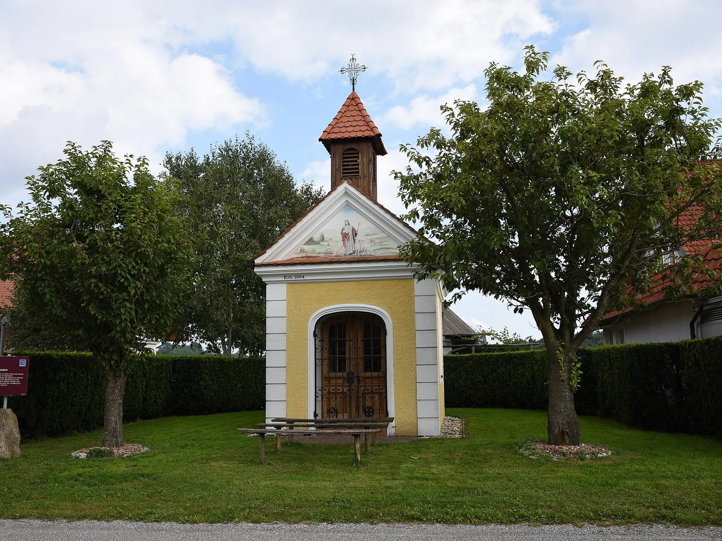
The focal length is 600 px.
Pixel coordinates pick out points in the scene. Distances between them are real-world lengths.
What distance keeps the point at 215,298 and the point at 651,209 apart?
1814 cm

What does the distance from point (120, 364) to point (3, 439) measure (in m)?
2.35

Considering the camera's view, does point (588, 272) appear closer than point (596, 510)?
No

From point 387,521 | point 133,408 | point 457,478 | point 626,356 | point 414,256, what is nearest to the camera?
point 387,521

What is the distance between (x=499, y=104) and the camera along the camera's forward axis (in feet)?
34.4

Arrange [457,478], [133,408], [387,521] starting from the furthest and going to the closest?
[133,408] > [457,478] > [387,521]

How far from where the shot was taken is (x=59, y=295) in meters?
11.1

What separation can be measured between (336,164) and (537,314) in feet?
23.2

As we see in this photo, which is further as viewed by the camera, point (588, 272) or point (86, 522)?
point (588, 272)

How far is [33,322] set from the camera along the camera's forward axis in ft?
60.1

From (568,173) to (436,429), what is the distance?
20.3ft

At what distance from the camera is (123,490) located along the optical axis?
7.92 meters

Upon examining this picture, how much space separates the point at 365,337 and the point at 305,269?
214 centimetres

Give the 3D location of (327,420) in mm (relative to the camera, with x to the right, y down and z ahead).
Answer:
(-612, 2739, 11005)

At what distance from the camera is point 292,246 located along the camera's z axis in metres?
14.2

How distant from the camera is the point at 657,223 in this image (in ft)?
33.3

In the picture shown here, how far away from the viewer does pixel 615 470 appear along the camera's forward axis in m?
8.61

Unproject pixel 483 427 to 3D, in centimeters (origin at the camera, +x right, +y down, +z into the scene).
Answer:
(294, 378, 1459)

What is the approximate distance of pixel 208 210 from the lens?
84.9 feet

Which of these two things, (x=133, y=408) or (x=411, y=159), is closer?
(x=411, y=159)

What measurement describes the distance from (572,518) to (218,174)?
24.3m

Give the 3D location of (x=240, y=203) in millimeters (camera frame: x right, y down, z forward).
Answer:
(-5445, -3060, 27306)

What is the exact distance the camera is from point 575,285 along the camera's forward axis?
35.2 feet
